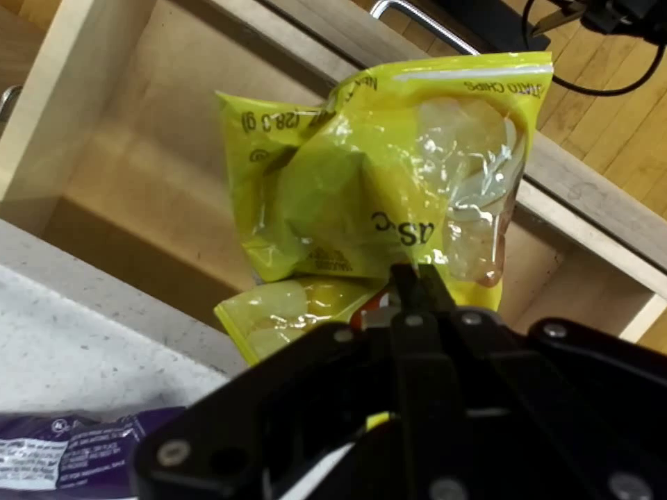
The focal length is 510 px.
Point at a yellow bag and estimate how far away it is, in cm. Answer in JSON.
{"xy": [374, 178], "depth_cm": 15.6}
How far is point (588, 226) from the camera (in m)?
0.285
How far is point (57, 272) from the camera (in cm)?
22.8
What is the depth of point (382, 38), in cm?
24.0
